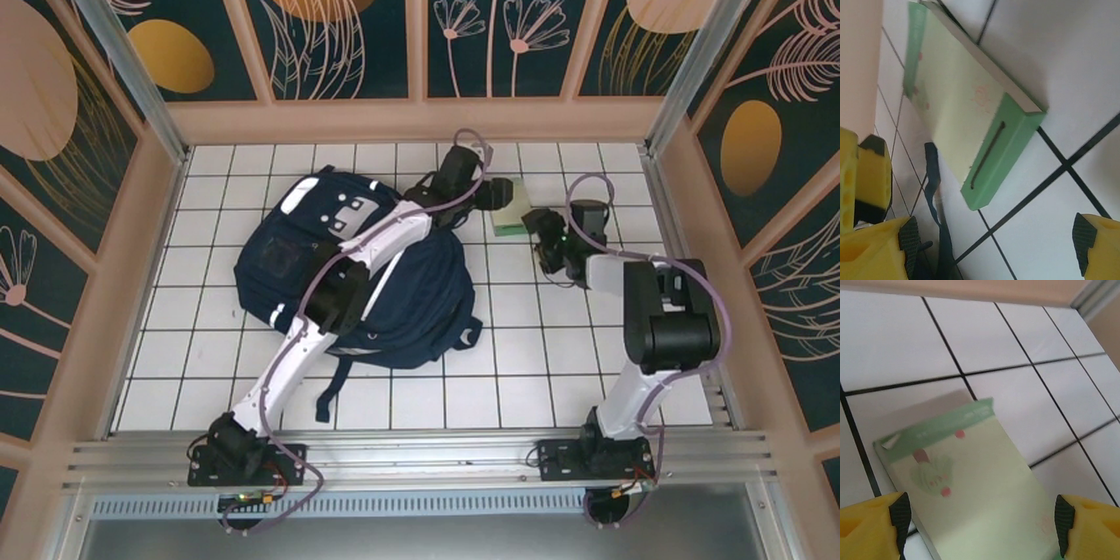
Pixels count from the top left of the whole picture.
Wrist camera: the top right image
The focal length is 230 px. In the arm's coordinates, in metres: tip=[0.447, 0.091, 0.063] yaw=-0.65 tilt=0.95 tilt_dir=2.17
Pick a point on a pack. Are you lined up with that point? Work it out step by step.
Pack: at (961, 99)
Spot straight below the gripper: (1068, 194)
Gap right in the image ≈ -0.069 m
Gap up in the image ≈ 0.051 m
Image right, in the arm's axes = (cos(yaw), sin(yaw)) = (cos(-0.65), sin(-0.65)) = (0.796, -0.605)
Image up, in the arm's axes = (-sin(yaw), cos(yaw)) = (0.605, 0.796)
Move = gap right · image right + gap up · image up = -0.069 · (0.796, -0.605) + 0.051 · (0.605, 0.796) = (-0.024, 0.082) m
Target = tip + move = (0.447, 0.091) + (-0.024, 0.082) = (0.423, 0.173) m
Length of the move = √((-0.024)² + 0.082²) = 0.085 m
Lined up (within 0.02 m)? 0.085 ≥ 0.02, so no
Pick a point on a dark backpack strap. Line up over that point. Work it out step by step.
Dark backpack strap: at (932, 171)
Spot straight below the gripper: (1068, 194)
Gap right in the image ≈ -0.158 m
Gap up in the image ≈ -0.026 m (measured parallel to the ground, though from here the point appears above the landing spot)
Image right, in the arm's axes = (cos(yaw), sin(yaw)) = (cos(-0.65), sin(-0.65)) = (0.796, -0.605)
Image up, in the arm's axes = (-sin(yaw), cos(yaw)) = (0.605, 0.796)
Move = gap right · image right + gap up · image up = -0.158 · (0.796, -0.605) + (-0.026) · (0.605, 0.796) = (-0.141, 0.075) m
Target = tip + move = (0.447, 0.091) + (-0.141, 0.075) = (0.306, 0.166) m
Length of the move = √((-0.141)² + 0.075²) = 0.160 m
Lined up already (within 0.02 m)? 0.160 ≥ 0.02, so no
